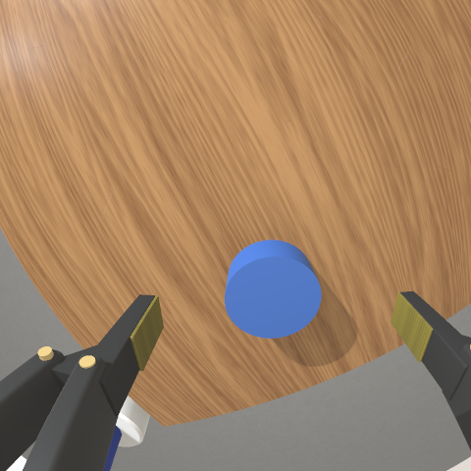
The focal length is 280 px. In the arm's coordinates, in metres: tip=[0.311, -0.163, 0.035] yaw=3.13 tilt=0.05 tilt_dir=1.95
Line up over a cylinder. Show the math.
Cylinder: pixel (272, 289)
Spot straight below the gripper: (272, 260)
Offset right in the image ~ 0.000 m
Offset up in the image ~ -0.018 m
Image right, in the arm's axes = (cos(yaw), sin(yaw)) = (cos(3.13), sin(3.13)) = (-1.000, 0.012)
Image up, in the arm's axes = (-sin(yaw), cos(yaw)) = (-0.012, -1.000)
Move = offset right * image right + offset up * image up = 0.000 * (-1.000, 0.012) + (-0.018) * (-0.012, -1.000) = (0.000, 0.018) m
Goal = tip + move = (0.311, -0.163) + (0.000, 0.018) = (0.311, -0.145) m
Length of the move = sqrt(0.000**2 + 0.018**2) = 0.018 m
Lined up already (within 0.02 m)? 0.018 < 0.02, so yes
